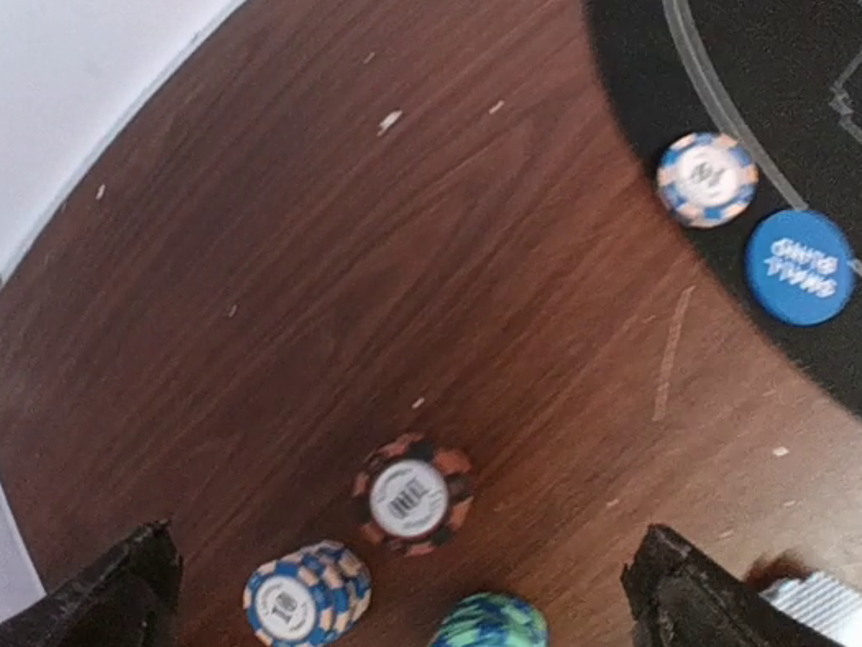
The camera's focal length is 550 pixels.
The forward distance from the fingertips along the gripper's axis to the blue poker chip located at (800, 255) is 4.4 inches.
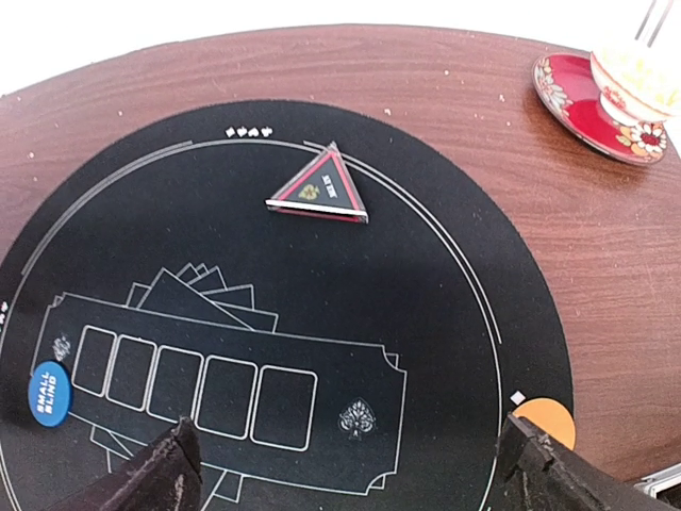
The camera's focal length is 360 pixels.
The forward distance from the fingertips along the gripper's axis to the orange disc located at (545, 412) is 2.4 inches.
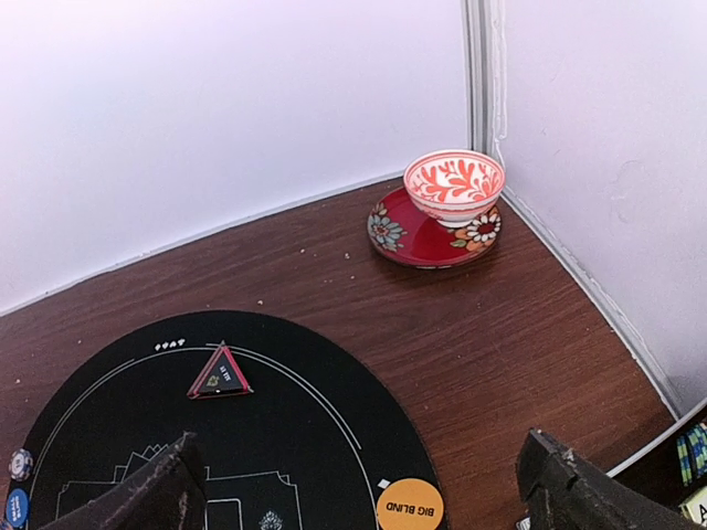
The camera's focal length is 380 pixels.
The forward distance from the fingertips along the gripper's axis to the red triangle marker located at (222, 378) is 7.8 inches.
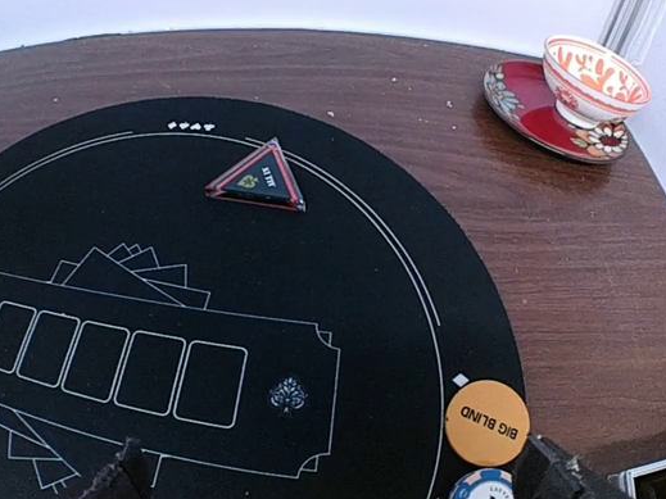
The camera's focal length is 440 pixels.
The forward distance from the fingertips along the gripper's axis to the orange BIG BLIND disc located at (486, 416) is 3.6 inches.
